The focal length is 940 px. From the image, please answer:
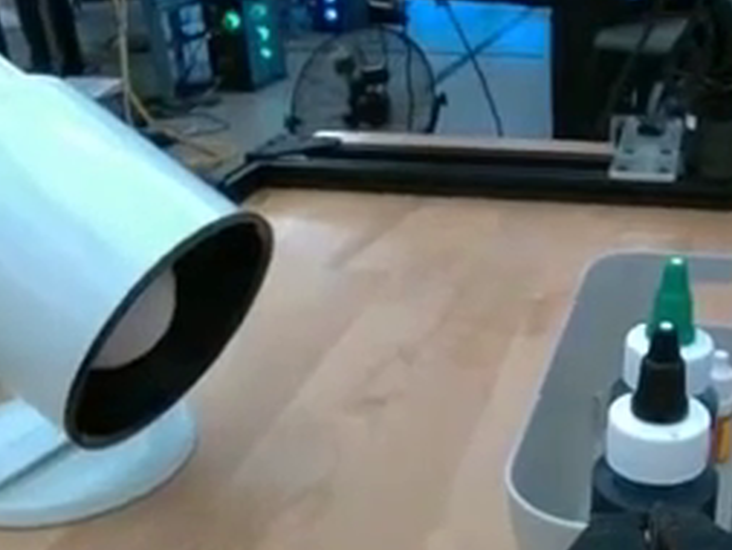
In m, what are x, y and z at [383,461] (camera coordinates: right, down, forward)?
(0.008, 0.082, 0.413)

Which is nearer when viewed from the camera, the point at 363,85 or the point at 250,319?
the point at 250,319

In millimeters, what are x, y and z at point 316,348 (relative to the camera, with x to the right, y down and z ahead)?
(-25, 41, 524)

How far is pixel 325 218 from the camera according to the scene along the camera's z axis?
0.721m

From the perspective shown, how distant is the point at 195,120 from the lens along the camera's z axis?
400.7 centimetres

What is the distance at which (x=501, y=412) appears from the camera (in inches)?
17.37

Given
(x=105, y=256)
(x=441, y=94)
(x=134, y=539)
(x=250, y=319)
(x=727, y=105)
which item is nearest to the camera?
(x=105, y=256)

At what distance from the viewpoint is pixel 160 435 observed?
43.1cm

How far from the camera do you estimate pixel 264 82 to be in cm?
450.3

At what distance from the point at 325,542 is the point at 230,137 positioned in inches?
134.42

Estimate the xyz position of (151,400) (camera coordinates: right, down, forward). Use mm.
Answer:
(-84, 52, 398)

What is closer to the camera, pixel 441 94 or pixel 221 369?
pixel 221 369

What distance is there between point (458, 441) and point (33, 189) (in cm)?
19.7

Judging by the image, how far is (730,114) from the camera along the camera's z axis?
0.673 metres

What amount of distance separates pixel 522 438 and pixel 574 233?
16.15 inches

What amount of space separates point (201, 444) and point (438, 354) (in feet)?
0.434

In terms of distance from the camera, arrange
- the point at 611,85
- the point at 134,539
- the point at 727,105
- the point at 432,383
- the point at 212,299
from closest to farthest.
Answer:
1. the point at 134,539
2. the point at 212,299
3. the point at 432,383
4. the point at 727,105
5. the point at 611,85

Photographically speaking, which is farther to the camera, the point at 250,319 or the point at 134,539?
the point at 250,319

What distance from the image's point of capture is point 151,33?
4.308 m

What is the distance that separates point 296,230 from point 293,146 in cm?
15.5

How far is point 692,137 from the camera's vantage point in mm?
685

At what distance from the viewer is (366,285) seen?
0.601m

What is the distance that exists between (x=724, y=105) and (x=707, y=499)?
50.0 cm
